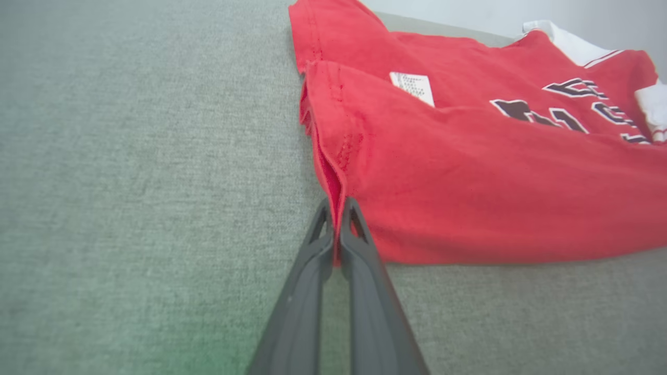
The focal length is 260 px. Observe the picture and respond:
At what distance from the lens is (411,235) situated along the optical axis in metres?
0.116

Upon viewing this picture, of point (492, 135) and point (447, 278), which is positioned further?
point (492, 135)

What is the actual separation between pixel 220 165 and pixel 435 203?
106mm

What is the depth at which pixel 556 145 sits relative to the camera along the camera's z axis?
155 millimetres

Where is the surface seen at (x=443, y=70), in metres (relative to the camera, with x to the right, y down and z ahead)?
(0.088, -0.103, 0.198)

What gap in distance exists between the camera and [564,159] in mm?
151

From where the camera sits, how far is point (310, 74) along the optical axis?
0.456 feet

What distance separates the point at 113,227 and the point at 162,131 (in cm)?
5.3

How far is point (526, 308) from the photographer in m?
0.112

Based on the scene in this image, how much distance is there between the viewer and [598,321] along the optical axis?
113 mm

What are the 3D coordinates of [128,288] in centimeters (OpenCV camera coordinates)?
(-7.5, 3.3, 9.0)

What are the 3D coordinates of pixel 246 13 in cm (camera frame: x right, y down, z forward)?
(-7.9, -16.8, 22.2)

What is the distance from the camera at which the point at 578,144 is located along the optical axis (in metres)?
0.161

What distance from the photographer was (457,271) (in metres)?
0.117

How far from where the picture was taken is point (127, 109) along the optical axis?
12.9 centimetres

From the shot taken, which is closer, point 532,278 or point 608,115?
point 532,278

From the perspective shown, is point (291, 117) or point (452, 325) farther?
point (291, 117)

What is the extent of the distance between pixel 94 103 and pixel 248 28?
0.128m

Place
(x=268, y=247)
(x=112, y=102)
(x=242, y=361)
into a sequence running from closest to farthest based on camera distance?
1. (x=242, y=361)
2. (x=268, y=247)
3. (x=112, y=102)

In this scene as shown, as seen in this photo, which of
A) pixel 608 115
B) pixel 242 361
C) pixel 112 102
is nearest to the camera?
pixel 242 361

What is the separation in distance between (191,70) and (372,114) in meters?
0.119

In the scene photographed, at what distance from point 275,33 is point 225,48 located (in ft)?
0.161

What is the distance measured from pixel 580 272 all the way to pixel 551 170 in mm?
58
